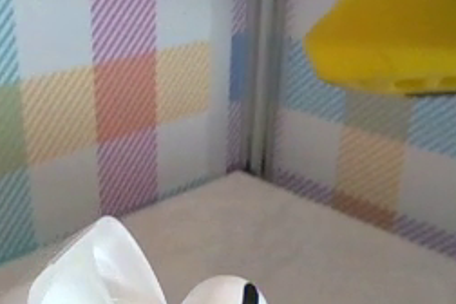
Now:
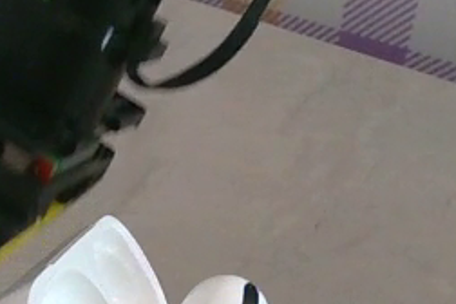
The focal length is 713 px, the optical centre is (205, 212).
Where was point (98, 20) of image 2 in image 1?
moved
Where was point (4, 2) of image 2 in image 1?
moved
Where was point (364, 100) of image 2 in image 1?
out of view
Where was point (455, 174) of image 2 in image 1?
out of view
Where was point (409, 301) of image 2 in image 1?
out of view
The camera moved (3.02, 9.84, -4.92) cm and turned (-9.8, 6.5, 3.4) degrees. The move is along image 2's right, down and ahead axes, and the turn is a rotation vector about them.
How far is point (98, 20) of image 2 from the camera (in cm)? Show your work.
Match in image 1: it moved, so can't triangulate
Estimated depth ~ 23.4 cm
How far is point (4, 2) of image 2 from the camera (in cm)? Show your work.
Match in image 1: it moved, so can't triangulate
Estimated depth ~ 23.7 cm
